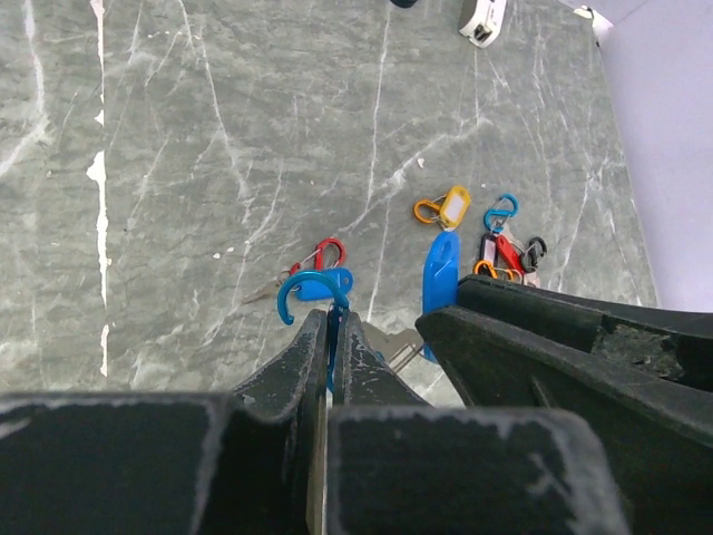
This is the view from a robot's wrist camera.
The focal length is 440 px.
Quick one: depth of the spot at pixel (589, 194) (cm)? I'd estimate 52.0 centimeters.
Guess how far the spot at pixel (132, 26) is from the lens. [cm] Looks like 30.8 centimeters.
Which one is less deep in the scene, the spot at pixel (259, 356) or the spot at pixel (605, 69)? I'd say the spot at pixel (259, 356).
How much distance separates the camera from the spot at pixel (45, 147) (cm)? 26.7 centimeters from the camera.
